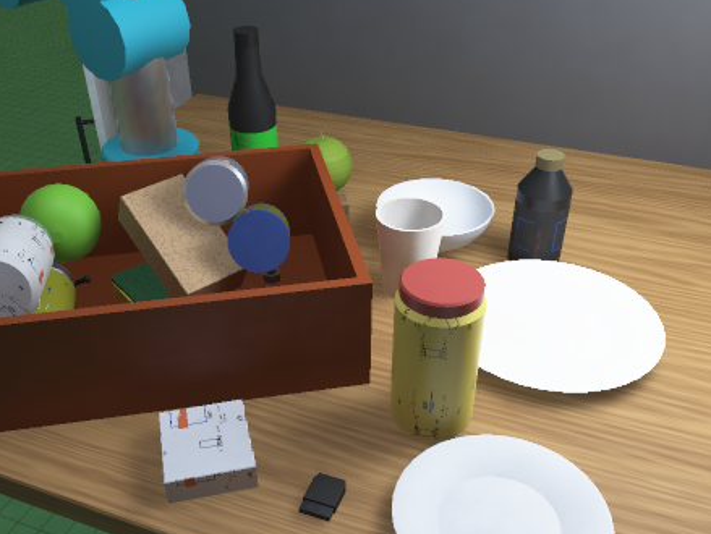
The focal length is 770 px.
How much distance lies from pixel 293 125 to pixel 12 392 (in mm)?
727

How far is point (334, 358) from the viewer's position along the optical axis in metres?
0.73

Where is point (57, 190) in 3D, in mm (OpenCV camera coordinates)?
(-309, -80, 802)

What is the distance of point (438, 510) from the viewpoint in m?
0.62

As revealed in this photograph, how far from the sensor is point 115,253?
944 mm

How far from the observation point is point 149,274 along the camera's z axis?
2.799 feet

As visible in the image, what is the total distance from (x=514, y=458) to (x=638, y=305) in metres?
0.28

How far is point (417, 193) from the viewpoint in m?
1.02

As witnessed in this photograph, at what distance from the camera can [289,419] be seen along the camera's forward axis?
710 mm

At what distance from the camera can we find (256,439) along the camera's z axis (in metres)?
0.69

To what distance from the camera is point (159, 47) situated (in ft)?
3.39

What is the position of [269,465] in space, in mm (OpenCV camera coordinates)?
(-75, 174, 663)

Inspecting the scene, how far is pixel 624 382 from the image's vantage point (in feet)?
2.39

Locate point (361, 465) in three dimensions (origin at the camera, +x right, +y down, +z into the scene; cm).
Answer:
(0.6, 17.3, 66.4)

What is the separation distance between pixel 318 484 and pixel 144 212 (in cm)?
34.4
